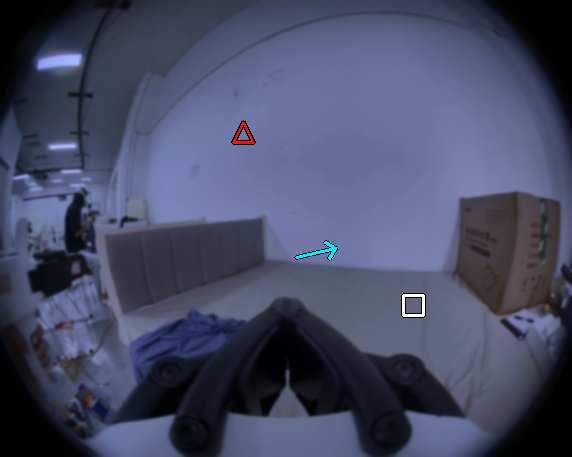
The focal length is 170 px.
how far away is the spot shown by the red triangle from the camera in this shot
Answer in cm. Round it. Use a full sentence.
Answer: The depth of the spot shown by the red triangle is 149 centimetres.
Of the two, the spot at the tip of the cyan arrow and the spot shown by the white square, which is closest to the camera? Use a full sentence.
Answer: Checking the spot at the tip of the cyan arrow against the spot shown by the white square, the one with less depth is the spot shown by the white square.
